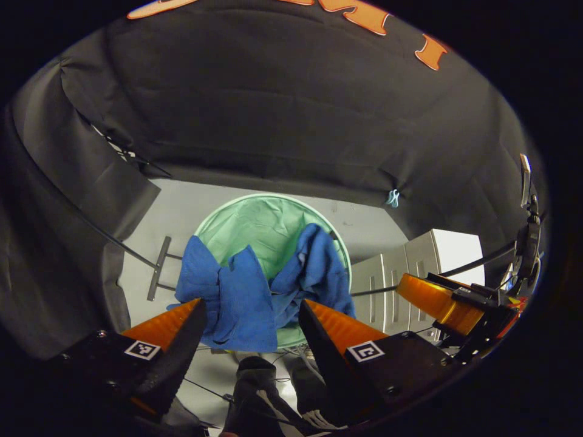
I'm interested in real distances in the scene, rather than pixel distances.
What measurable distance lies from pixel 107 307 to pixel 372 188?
1.502 meters

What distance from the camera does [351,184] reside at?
1.080m

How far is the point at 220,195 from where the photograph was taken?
0.932 metres

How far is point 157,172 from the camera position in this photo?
30.36 inches

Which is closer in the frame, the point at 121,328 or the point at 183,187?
the point at 121,328

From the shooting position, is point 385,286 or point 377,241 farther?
point 377,241

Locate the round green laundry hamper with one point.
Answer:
(269, 224)

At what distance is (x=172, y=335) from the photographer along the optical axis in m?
0.074

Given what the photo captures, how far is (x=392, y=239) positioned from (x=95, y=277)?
1656 millimetres

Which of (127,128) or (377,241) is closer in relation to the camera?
(127,128)

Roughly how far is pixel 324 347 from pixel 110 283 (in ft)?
2.656

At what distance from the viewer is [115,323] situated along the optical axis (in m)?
0.386

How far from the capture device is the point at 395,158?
839mm

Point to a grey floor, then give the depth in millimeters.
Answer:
(172,206), 797 millimeters

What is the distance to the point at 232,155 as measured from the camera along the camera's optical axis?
0.770 metres

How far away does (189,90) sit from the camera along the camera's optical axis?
16.82 inches

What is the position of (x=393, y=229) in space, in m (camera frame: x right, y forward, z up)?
(0.763, 1.305, -0.088)

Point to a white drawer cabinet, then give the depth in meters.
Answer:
[415,261], 0.504 meters

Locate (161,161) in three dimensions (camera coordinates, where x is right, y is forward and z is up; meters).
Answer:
(-0.580, 0.709, 0.310)

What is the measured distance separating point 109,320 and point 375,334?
2.709 feet

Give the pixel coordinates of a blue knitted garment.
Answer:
(239, 291)
